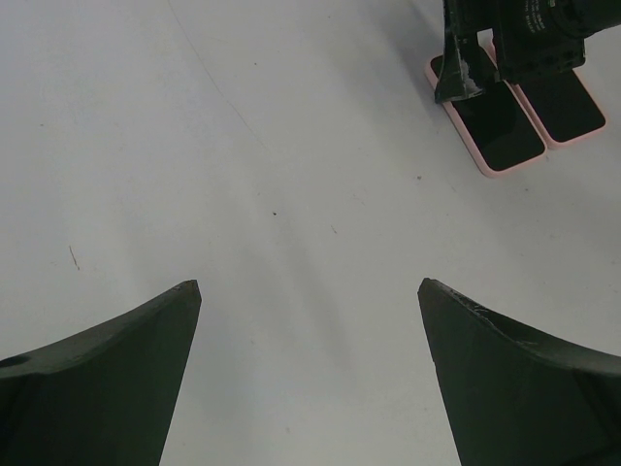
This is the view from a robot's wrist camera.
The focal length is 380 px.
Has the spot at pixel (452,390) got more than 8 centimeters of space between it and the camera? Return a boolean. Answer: true
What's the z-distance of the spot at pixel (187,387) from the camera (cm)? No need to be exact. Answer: 33 centimeters
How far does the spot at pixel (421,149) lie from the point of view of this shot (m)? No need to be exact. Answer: 0.40 meters
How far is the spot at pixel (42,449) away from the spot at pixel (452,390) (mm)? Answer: 103 millimeters
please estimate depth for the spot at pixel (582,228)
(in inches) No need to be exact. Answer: 15 inches
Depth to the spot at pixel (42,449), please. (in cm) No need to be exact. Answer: 7 centimeters
